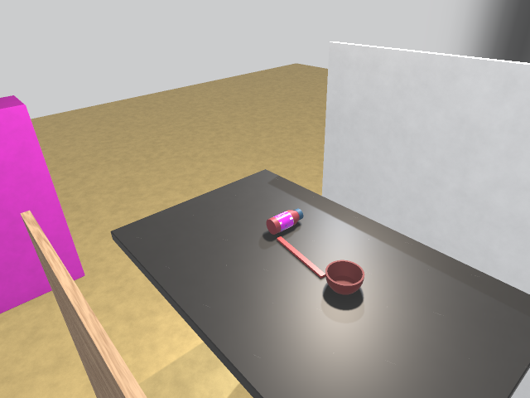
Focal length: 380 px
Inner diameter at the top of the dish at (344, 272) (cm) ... 7.2cm
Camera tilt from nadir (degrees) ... 60°
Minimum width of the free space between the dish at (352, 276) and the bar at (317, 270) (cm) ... 1.1cm
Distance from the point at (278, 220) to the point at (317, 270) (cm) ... 17.8cm
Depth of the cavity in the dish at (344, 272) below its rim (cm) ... 3.3cm
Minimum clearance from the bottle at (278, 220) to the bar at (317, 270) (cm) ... 1.3cm
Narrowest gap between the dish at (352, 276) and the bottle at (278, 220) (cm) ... 18.6cm
